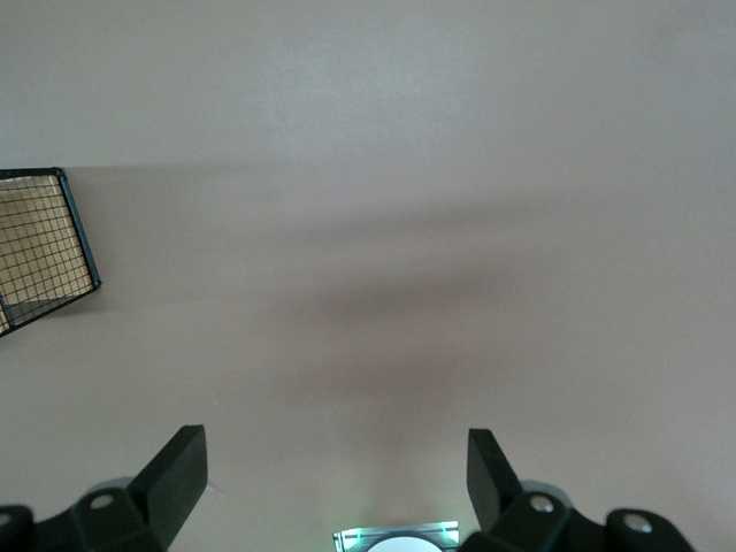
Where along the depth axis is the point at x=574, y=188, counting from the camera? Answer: I'd estimate 537 millimeters.
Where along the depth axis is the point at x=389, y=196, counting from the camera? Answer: I'd estimate 544 millimeters.
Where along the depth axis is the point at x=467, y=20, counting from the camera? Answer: I'd estimate 488 millimeters.
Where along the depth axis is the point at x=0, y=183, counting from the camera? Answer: I'd estimate 465 millimeters.
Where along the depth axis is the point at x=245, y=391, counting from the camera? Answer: I'd estimate 628 millimeters.
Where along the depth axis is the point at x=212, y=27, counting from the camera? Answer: I'd estimate 495 millimeters.
